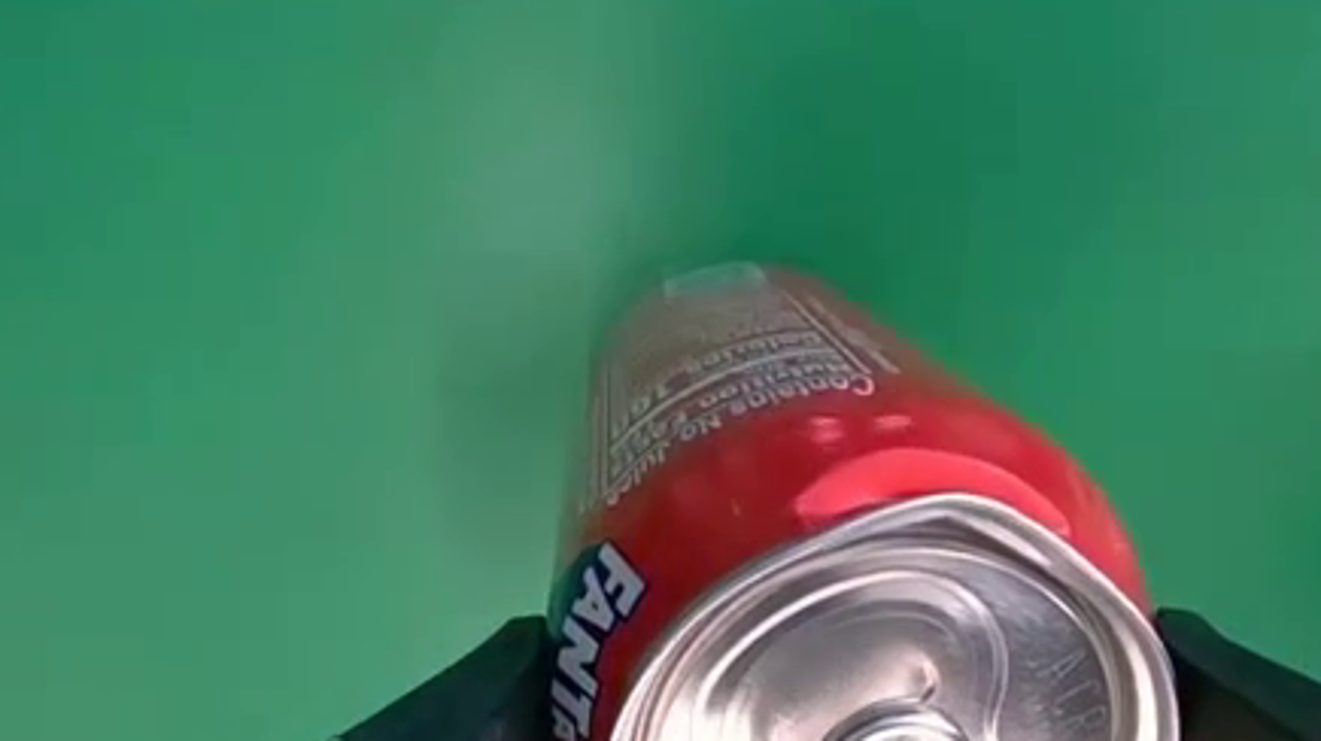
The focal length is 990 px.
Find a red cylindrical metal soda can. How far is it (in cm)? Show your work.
Location: (867, 718)
Opposite edges: (553, 598), (1173, 716)
Span in pixels = sqrt((1173 - 553)^2 + (716 - 598)^2) = 631 px
Physical span: about 6.2 cm
Distance = focal length * physical span / span in pixels = 990 * 6.2 / 631 = 9.7 cm
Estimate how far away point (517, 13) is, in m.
0.19
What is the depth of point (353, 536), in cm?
21.5
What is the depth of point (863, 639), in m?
0.10
